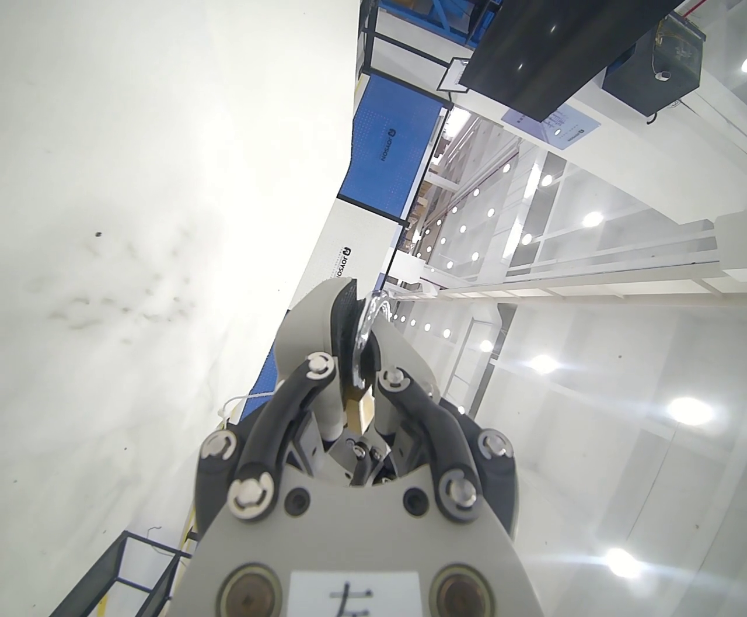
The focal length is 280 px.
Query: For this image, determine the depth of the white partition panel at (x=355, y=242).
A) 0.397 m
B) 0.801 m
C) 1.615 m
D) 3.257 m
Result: D
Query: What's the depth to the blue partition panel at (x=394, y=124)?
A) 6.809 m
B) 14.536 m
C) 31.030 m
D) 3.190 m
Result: D
